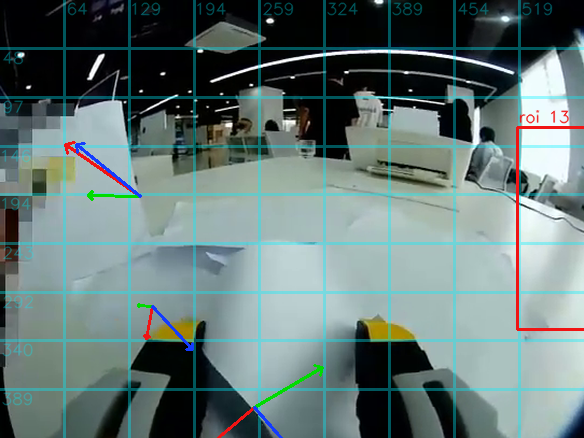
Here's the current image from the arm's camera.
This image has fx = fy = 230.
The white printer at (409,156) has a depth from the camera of 64.5 cm.
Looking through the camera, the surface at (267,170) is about 67.6 cm away.
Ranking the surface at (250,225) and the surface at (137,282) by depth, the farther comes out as the surface at (250,225).
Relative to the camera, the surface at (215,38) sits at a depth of 236.3 cm.
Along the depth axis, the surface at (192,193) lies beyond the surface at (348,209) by 8.8 cm.
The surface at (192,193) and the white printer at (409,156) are 64.1 cm apart.
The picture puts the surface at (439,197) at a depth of 42.5 cm.
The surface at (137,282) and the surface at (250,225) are 14.5 cm apart.
